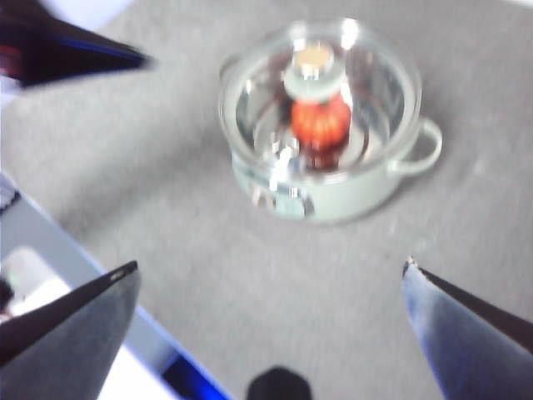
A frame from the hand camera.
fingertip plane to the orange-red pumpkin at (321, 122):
0.359 meters
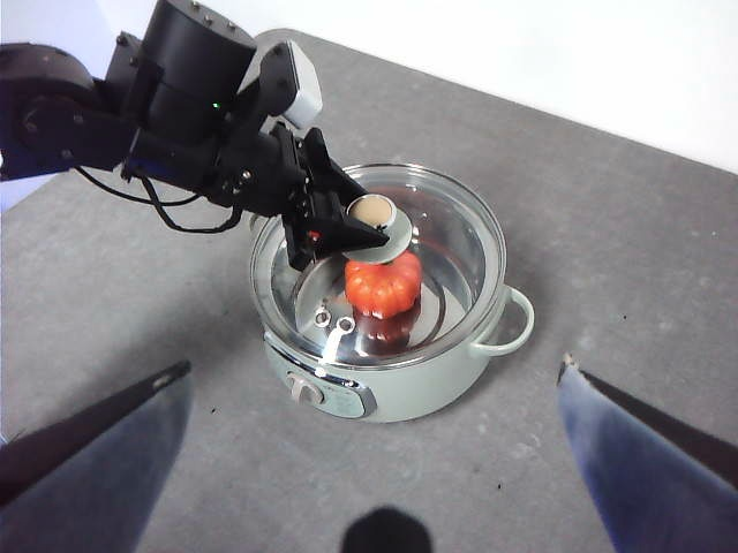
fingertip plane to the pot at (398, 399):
0.275 meters
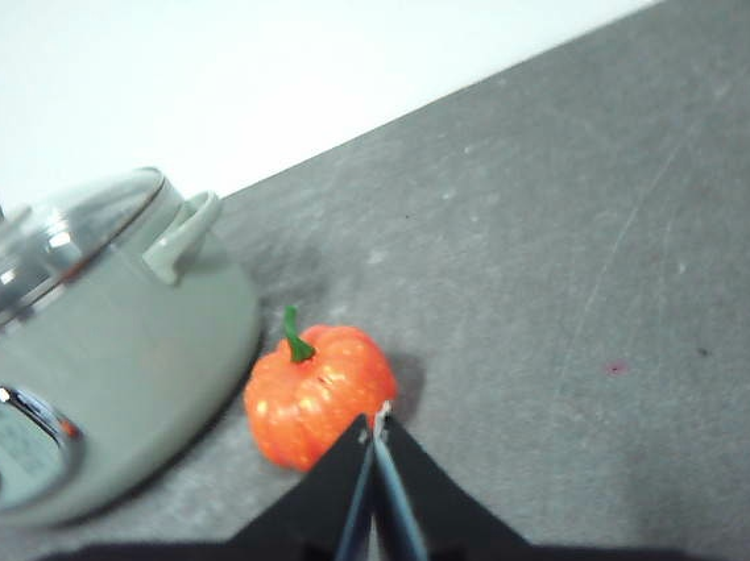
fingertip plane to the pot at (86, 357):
0.184 meters
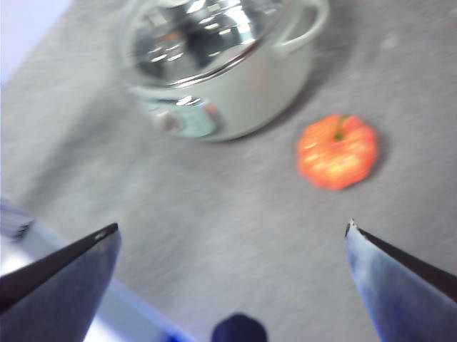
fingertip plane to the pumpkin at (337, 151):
0.209 meters
